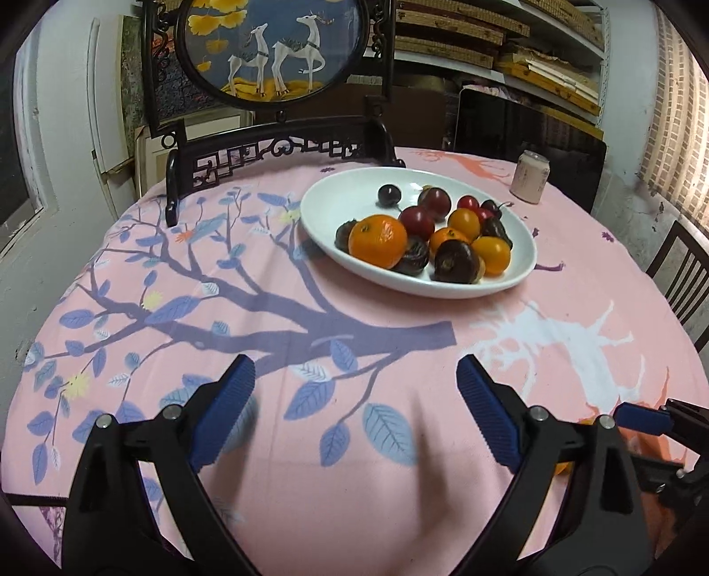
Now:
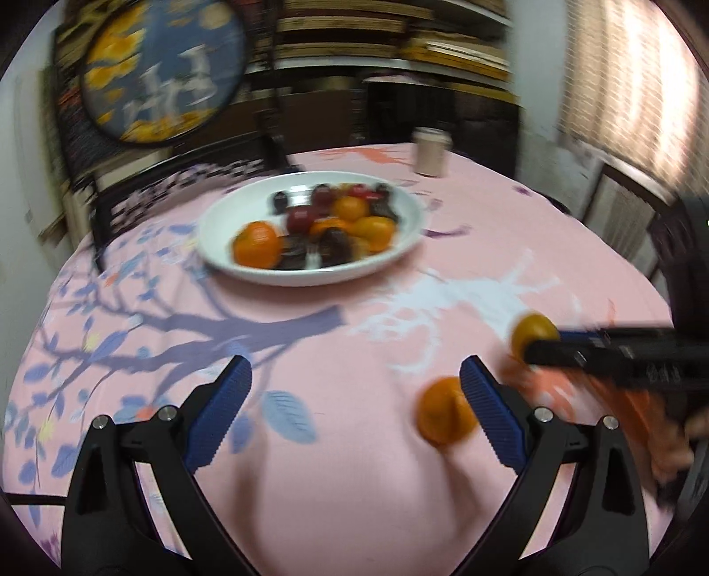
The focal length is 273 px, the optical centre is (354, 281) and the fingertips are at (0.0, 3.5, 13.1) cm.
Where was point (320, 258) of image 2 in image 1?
[435, 268]
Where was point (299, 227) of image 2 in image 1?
[417, 229]
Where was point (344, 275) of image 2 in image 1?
[468, 295]
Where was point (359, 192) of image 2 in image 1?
[473, 205]
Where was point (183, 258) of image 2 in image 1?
[274, 231]
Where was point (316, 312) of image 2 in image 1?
[426, 324]
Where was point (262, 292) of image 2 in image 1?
[370, 291]
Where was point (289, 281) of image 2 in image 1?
[404, 286]
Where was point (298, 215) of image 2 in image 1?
[414, 216]
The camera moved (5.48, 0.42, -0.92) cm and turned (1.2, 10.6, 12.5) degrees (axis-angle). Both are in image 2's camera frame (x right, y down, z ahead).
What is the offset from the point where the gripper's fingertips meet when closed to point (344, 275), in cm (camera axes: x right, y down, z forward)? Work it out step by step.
Same point in image 1: (468, 295)
Lens distortion: too large to triangulate
Depth ≈ 21.1 cm
Right of the camera = (x - centre x) * depth / focal length = (344 - 354) * 21.1 / 273 = -0.8 cm
Down from the camera = (y - centre y) * depth / focal length = (275 - 281) * 21.1 / 273 = -0.5 cm
Offset = (right, down, depth) - fingertips = (-0.8, -0.5, 21.1) - (0.0, 3.5, 13.1) = (-0.8, -4.0, 8.0) cm
Between the fingers? no
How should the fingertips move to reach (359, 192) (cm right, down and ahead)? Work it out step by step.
Same point in image 1: (473, 205)
Lens distortion: too large to triangulate
Depth ≈ 33.3 cm
Right of the camera ≈ 0.6 cm
Down from the camera ≈ -11.3 cm
Offset = (right, down, depth) - fingertips = (0.6, -11.3, 33.3) - (0.0, 3.5, 13.1) = (0.6, -14.8, 20.2) cm
Between the fingers? no
